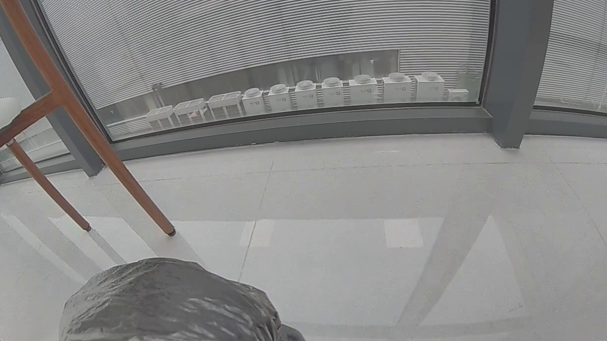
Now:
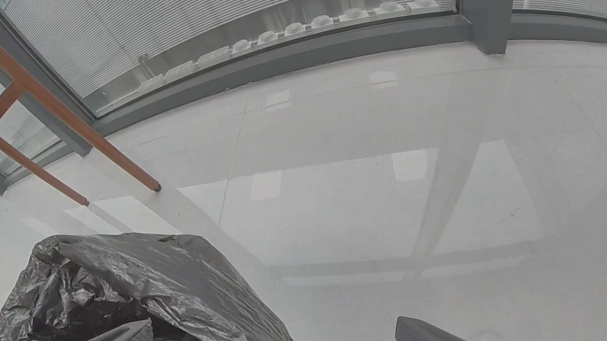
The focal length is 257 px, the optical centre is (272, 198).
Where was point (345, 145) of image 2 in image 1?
[369, 223]
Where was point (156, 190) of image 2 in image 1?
[170, 234]
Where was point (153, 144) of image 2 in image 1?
[169, 184]
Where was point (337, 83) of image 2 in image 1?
[362, 158]
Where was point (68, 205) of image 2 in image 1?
[64, 223]
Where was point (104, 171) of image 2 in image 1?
[110, 199]
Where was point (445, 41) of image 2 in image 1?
[464, 130]
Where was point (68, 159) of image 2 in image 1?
[72, 175]
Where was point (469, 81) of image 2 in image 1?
[485, 173]
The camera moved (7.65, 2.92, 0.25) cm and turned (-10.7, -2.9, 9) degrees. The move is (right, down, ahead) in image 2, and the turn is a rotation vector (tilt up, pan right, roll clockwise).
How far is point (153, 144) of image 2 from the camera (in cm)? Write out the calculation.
Match in image 1: (169, 184)
Lens distortion: too large to triangulate
Estimated depth ≈ 75.9 cm
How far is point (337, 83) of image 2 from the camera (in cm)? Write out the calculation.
Match in image 1: (362, 158)
Lens distortion: too large to triangulate
Estimated depth ≈ 59.9 cm
